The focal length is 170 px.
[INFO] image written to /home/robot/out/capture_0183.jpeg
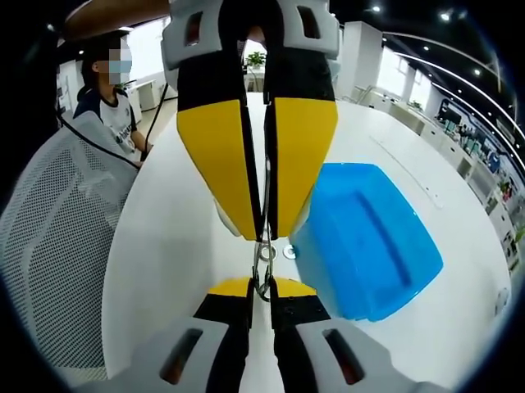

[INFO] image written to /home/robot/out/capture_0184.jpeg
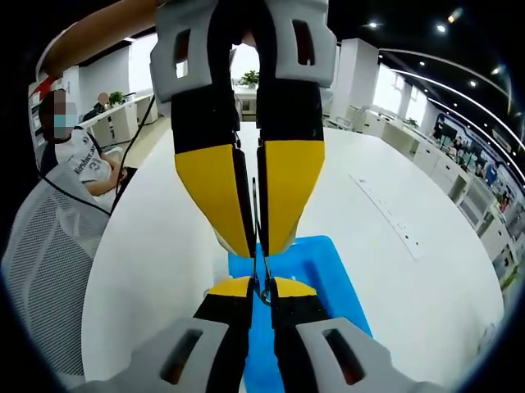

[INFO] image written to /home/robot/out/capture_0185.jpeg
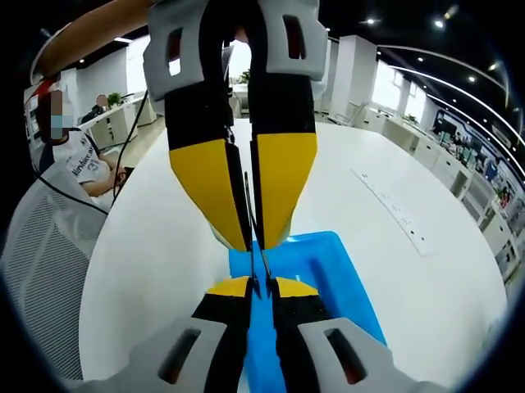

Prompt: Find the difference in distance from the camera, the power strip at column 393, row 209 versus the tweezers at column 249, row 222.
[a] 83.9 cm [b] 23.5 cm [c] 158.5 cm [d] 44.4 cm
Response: [b] 23.5 cm

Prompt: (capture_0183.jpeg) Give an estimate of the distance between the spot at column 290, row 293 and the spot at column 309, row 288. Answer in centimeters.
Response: 1.2 cm

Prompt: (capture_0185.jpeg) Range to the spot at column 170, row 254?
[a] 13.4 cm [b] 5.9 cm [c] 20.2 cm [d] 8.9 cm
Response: [c] 20.2 cm

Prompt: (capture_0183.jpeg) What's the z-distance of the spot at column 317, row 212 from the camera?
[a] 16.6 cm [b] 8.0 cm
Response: [a] 16.6 cm

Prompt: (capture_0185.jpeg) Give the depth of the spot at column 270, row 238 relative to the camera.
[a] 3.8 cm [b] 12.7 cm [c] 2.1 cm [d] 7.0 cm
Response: [d] 7.0 cm

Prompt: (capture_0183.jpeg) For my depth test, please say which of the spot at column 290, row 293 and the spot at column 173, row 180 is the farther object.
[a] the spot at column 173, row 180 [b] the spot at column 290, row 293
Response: [a] the spot at column 173, row 180

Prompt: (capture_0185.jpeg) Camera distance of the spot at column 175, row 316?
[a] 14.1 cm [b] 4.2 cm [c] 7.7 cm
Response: [a] 14.1 cm

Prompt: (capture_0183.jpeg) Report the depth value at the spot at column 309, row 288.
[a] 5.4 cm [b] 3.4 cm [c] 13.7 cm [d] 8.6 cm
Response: [d] 8.6 cm

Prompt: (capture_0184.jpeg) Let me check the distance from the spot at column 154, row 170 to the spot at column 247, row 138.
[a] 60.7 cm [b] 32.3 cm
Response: [b] 32.3 cm

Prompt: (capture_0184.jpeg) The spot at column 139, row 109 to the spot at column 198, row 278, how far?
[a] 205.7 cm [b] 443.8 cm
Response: [b] 443.8 cm

